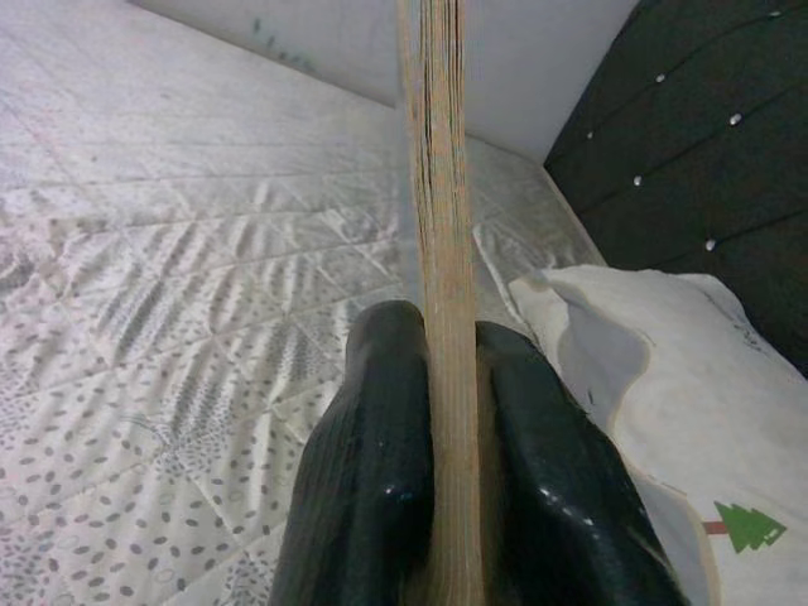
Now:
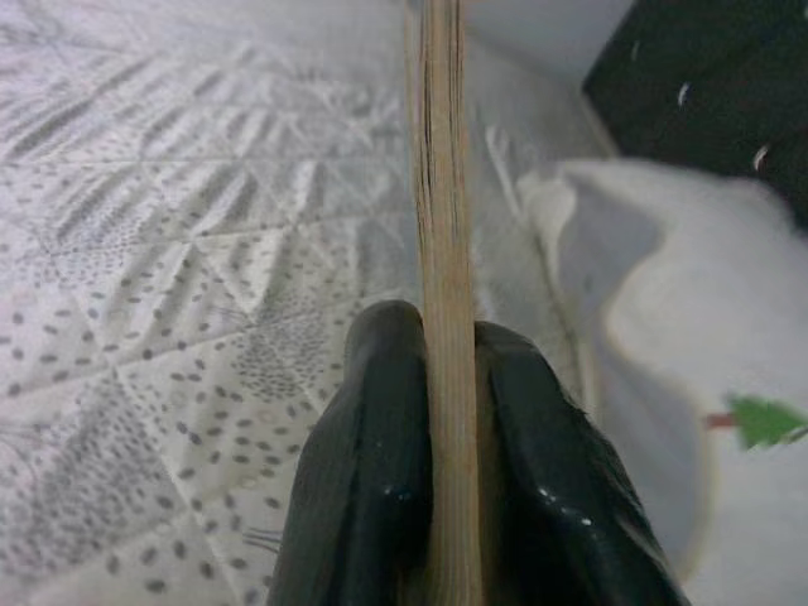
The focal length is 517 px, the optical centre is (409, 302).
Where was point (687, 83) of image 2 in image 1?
[641, 176]
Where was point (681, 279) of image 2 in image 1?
[667, 397]
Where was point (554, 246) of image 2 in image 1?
[555, 354]
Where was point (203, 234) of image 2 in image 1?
[279, 400]
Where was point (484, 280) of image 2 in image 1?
hidden
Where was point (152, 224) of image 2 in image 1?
[238, 400]
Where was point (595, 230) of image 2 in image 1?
[589, 344]
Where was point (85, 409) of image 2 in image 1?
[236, 591]
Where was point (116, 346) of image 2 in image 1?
[243, 527]
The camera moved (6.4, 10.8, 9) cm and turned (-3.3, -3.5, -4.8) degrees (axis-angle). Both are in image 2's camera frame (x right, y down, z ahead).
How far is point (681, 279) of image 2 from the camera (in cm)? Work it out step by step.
Match in image 1: (667, 397)
Lens distortion: small
With the camera's turn undone = (667, 397) rotated by (3.3, 3.5, 4.8) degrees = (697, 392)
Disparity in y = 392 - 279 = 113 px
Pixels from centre = 392 - 302 = 90 px
Depth = (focal length * move down - pixels from centre * move ahead) / disparity = (517 * 10.8 - 90 * 9) / 113 = (5583.6 - 810) / 113 = 4773.6 / 113 = 42.2 cm
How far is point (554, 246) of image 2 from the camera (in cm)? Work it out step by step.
Match in image 1: (555, 354)
Lens distortion: small
With the camera's turn undone = (555, 354) rotated by (3.3, 3.5, 4.8) degrees = (585, 338)
Disparity in y = 338 - 246 = 92 px
Pixels from centre = 338 - 302 = 36 px
Depth = (focal length * move down - pixels from centre * move ahead) / disparity = (517 * 10.8 - 36 * 9) / 92 = (5583.6 - 324) / 92 = 5259.6 / 92 = 57.2 cm
